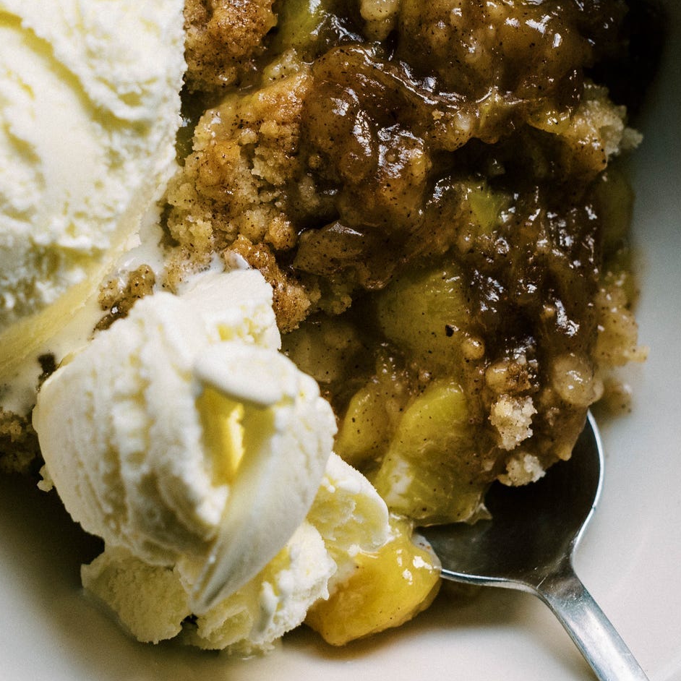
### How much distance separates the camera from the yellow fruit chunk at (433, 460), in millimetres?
219 mm

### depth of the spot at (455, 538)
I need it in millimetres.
228 mm

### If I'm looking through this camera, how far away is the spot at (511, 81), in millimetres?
216 mm

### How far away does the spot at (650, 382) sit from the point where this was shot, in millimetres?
235 mm

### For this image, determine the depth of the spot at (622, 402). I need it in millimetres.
235 mm

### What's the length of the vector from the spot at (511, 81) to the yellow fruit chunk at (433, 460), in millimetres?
58 mm

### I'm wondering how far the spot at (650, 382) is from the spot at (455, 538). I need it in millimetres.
40 mm

